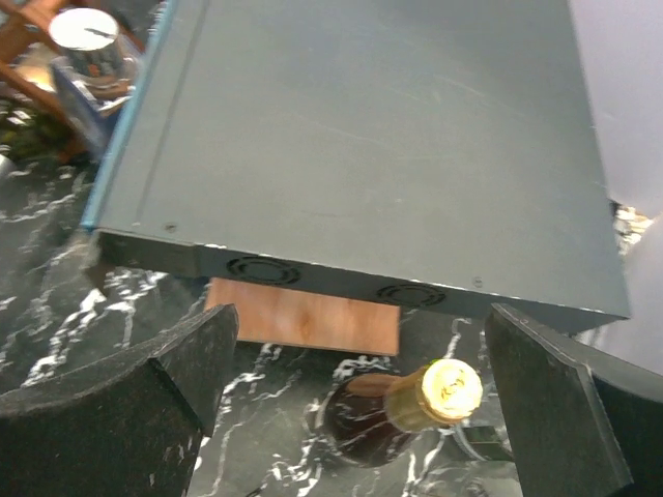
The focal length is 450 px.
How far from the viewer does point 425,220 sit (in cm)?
24.1

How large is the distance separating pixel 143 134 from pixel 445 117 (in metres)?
0.172

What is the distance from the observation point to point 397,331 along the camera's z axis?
1.733 feet

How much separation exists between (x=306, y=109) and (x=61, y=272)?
40.9 cm

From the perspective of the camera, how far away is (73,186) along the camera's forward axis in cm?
56.9

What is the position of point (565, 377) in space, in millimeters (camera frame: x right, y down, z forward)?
(47, 26, 86)

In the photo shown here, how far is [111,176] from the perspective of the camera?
0.212 meters

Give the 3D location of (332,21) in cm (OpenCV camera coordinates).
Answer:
(0.1, -14.4, 28.6)

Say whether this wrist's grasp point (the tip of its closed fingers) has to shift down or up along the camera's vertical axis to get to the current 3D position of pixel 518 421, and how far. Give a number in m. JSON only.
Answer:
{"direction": "down", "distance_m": 0.025}

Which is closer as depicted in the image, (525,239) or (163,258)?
(163,258)

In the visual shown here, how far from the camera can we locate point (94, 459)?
74 mm

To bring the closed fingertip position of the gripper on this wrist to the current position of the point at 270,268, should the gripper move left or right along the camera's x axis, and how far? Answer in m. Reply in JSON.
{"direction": "left", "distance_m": 0.040}

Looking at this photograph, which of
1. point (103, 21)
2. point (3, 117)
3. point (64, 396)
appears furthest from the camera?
point (3, 117)

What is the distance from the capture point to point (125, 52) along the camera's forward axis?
28.1cm

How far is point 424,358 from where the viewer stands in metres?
0.530

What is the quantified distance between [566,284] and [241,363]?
0.364m

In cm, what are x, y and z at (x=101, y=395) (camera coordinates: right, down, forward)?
(-3.9, 2.5, 7.8)

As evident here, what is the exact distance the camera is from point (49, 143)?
50.2cm

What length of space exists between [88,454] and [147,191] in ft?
0.525

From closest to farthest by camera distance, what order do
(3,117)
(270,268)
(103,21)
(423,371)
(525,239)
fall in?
(423,371)
(270,268)
(525,239)
(103,21)
(3,117)

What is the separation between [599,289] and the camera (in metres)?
0.249

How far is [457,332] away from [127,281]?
394mm

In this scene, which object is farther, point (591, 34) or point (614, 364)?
point (591, 34)

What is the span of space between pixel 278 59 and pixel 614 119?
51.3 centimetres

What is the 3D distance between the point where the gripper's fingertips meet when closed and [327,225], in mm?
86

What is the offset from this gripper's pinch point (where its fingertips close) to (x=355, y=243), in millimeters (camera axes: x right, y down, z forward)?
(3, -23, 78)

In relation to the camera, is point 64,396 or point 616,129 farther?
point 616,129
